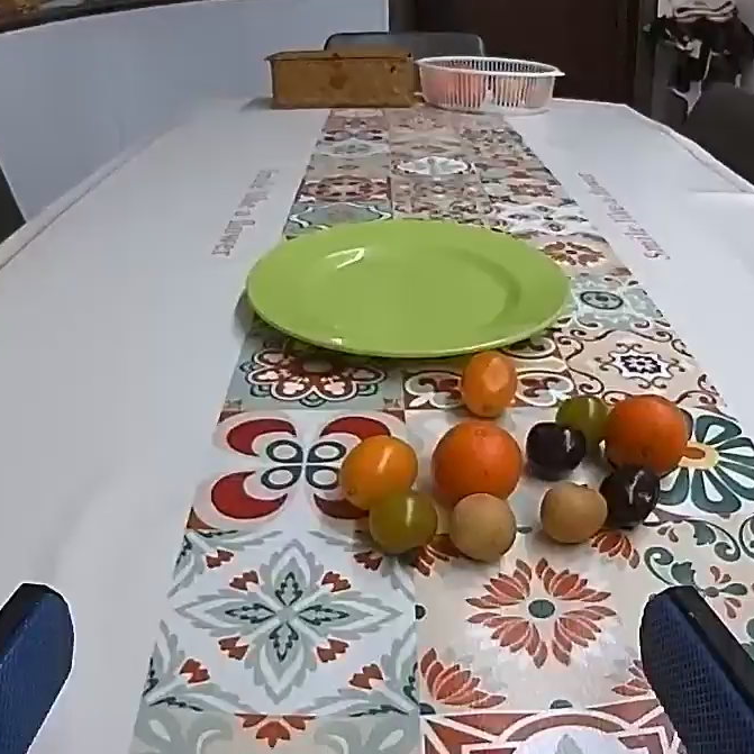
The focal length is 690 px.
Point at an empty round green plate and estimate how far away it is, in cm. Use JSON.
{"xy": [410, 289], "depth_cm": 48.6}
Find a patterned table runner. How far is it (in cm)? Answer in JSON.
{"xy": [545, 609], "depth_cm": 25.6}
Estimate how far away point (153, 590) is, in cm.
26.9
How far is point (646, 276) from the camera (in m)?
0.52
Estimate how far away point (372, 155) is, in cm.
84.7
